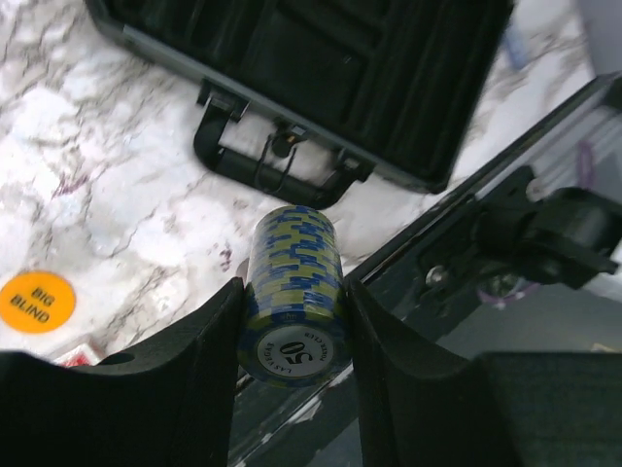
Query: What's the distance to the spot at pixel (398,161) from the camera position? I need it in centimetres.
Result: The depth is 35.7 centimetres.
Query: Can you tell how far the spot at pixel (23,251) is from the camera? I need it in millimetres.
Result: 281 millimetres.
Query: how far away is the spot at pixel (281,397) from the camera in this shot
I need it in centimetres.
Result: 39.2 centimetres from the camera.
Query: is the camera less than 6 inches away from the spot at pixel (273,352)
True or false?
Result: True
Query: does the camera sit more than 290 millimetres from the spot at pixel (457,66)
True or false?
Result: True
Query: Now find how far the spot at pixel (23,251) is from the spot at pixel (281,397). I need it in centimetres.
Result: Close to 26.4 centimetres.
